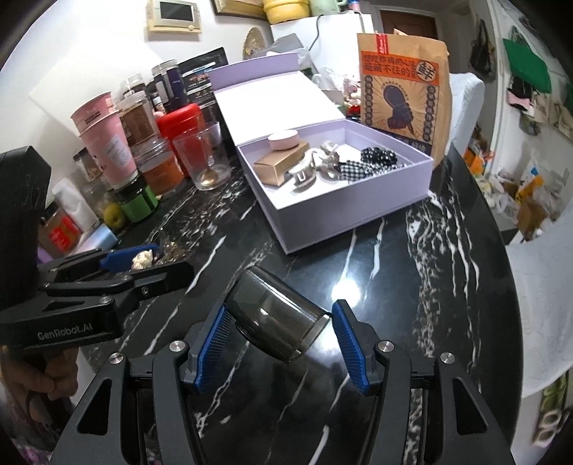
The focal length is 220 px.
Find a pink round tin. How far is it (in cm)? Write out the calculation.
Location: (284, 140)
Edges: (268, 142), (299, 137)
Size in the image = √((299 - 268)² + (142 - 137)²) = 31 px
Real size ≈ 4.9 cm
Distance from the camera = focal length · real size / size in the image = 220 · 4.9 / 31 = 34.8 cm
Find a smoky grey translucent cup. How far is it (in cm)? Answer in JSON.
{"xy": [275, 318], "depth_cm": 9.0}
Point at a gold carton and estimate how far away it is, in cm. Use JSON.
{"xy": [281, 166], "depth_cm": 31.4}
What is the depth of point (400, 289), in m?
0.179
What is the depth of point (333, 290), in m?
0.195
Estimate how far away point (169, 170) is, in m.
0.371
